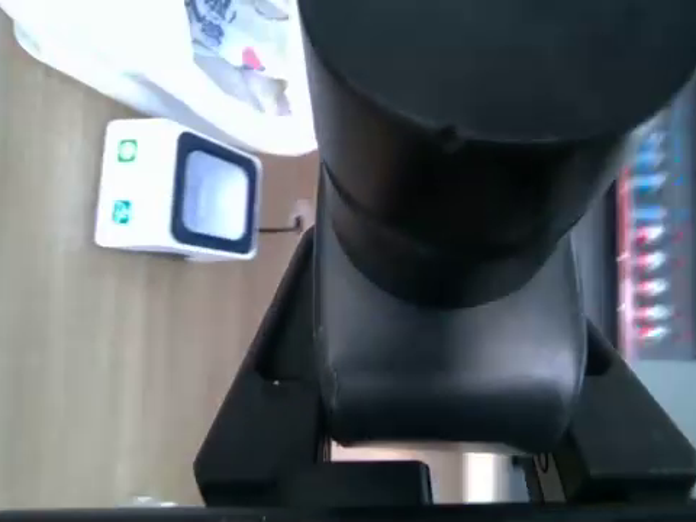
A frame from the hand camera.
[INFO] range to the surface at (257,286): 21.7 inches
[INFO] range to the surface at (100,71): 12.7 inches
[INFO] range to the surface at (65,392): 13.5 inches
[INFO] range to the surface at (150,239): 13.2 inches
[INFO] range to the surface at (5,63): 12.1 inches
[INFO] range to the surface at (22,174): 12.5 inches
